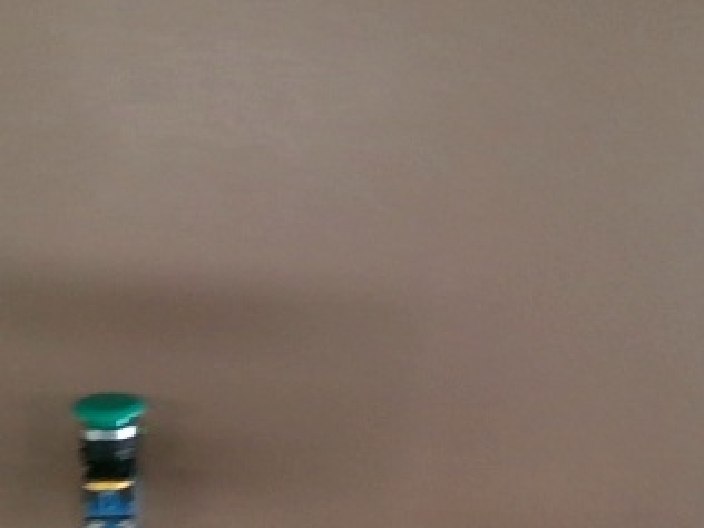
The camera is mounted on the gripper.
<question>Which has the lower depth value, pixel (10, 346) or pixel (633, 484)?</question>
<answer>pixel (10, 346)</answer>
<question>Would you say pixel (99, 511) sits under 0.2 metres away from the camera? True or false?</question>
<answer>false</answer>
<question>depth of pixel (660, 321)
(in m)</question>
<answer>0.534 metres</answer>
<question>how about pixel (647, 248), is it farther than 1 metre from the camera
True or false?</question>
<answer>false</answer>
